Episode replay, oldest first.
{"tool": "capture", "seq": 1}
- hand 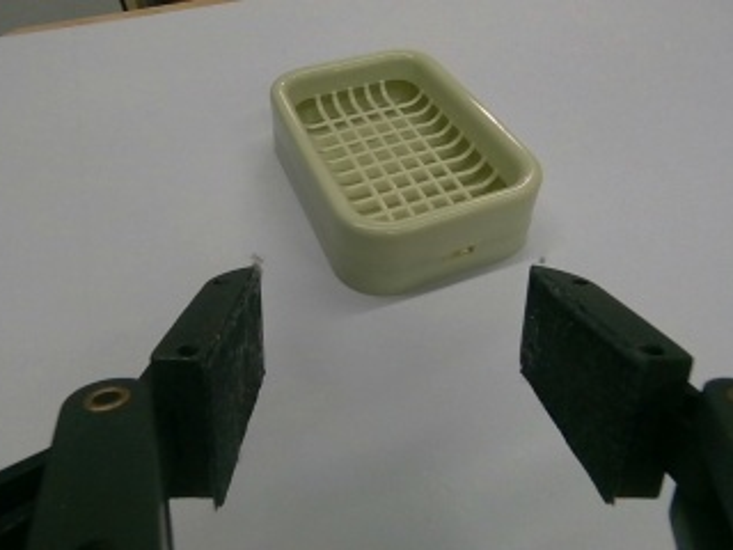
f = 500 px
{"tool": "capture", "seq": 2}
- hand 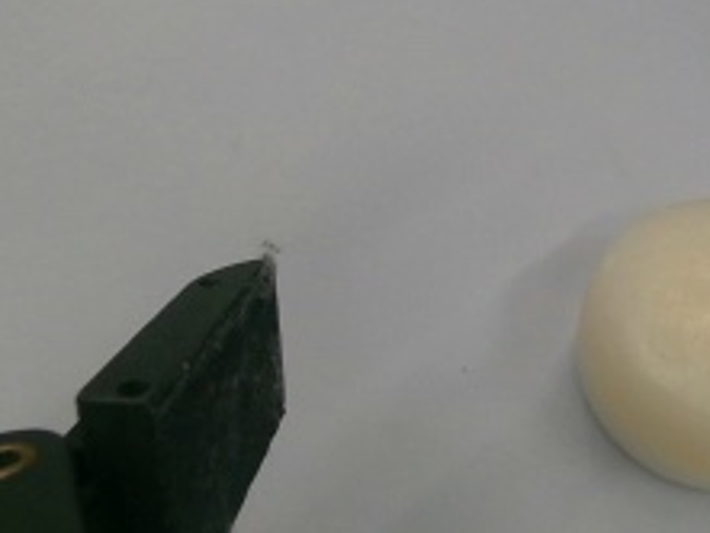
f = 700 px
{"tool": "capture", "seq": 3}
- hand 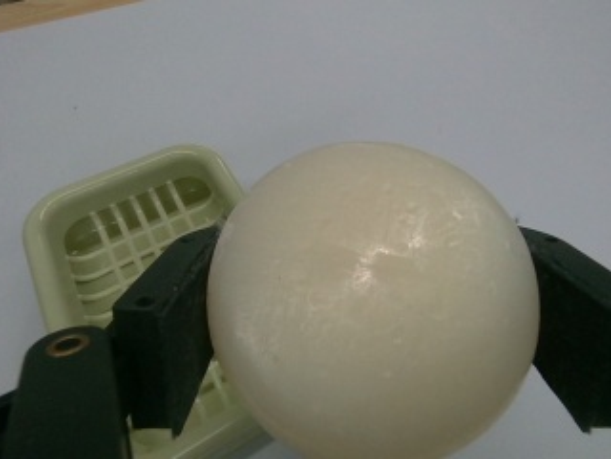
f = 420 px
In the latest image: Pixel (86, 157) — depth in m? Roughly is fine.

0.23 meters

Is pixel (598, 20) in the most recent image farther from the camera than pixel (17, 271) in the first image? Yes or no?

yes

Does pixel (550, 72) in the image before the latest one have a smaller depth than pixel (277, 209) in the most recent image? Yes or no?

no

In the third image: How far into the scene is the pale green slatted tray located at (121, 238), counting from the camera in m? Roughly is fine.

0.18 meters

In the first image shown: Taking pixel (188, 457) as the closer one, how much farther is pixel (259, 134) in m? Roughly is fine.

0.19 meters

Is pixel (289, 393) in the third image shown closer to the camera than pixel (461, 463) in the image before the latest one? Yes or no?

yes

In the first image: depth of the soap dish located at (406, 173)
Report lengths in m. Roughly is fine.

0.21 meters

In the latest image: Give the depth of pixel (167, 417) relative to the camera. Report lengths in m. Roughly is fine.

0.07 meters

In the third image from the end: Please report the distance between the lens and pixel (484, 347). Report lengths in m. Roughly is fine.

0.18 meters

